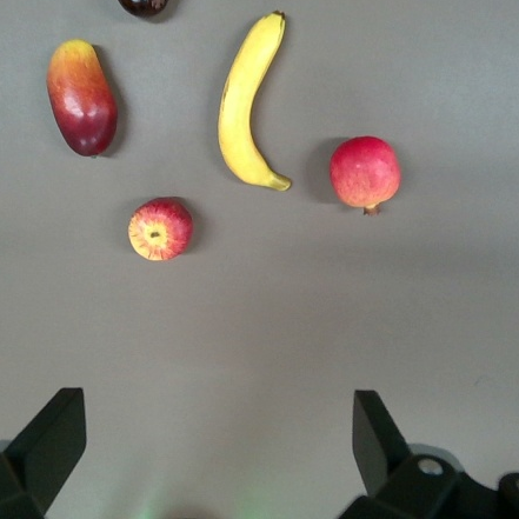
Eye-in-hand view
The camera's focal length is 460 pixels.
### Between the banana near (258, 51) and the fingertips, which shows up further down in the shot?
The fingertips

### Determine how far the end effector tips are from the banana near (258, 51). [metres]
About 0.410 m

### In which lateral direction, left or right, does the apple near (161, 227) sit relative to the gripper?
Left

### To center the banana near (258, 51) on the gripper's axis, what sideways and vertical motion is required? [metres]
Right: 0.021 m / up: 0.234 m

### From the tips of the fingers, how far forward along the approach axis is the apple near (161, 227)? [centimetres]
About 33.9 cm

